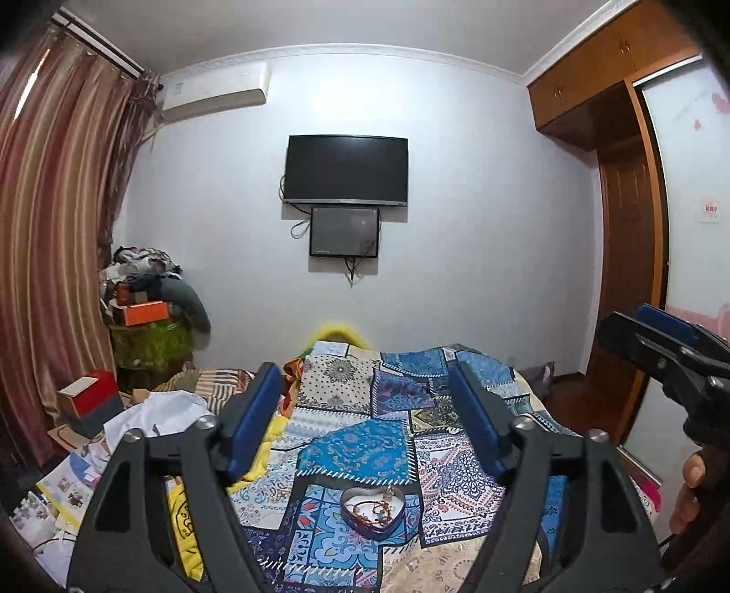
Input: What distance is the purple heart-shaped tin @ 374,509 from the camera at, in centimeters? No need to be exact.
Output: The purple heart-shaped tin @ 374,509 is at a depth of 33cm.
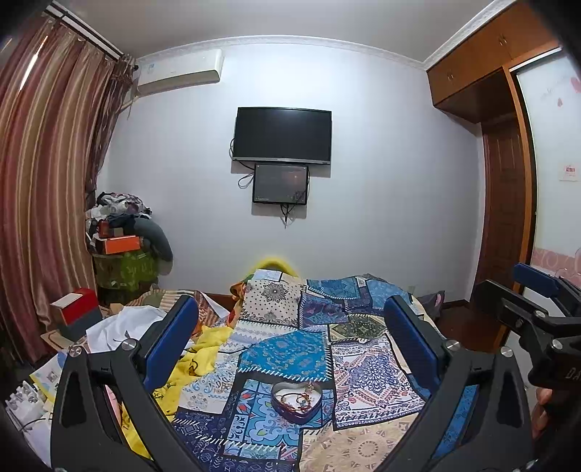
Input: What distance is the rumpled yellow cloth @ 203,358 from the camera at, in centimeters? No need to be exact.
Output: The rumpled yellow cloth @ 203,358 is at a depth of 53cm.
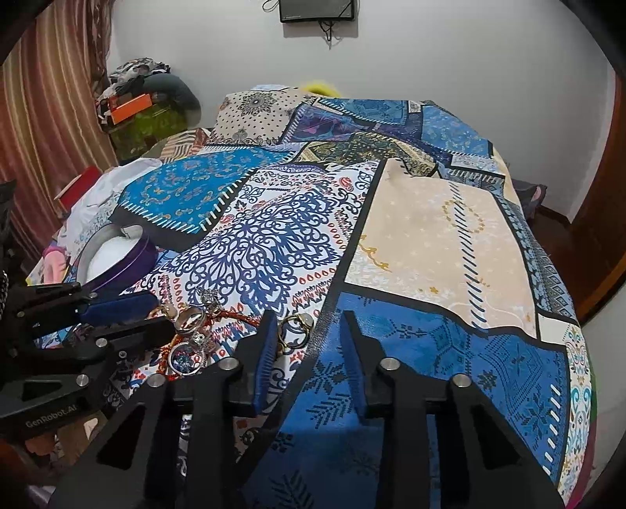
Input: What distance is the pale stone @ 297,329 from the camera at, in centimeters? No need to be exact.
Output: The pale stone @ 297,329 is at a depth of 13cm.
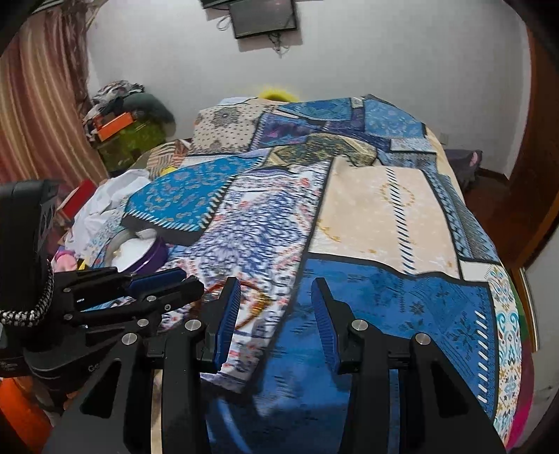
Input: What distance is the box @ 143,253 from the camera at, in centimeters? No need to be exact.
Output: The box @ 143,253 is at a depth of 25cm.
